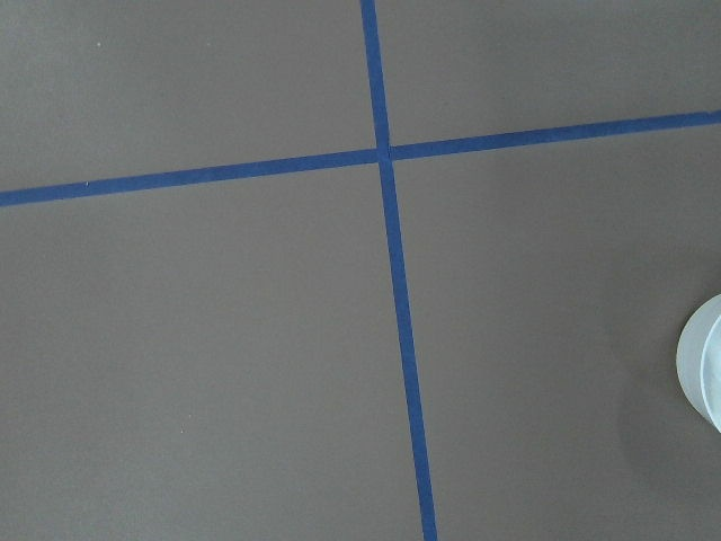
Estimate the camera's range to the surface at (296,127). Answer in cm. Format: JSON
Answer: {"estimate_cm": 36.7}
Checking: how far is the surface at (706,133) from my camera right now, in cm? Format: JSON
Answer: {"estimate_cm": 37.3}
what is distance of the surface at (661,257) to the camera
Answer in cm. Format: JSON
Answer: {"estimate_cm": 37.4}
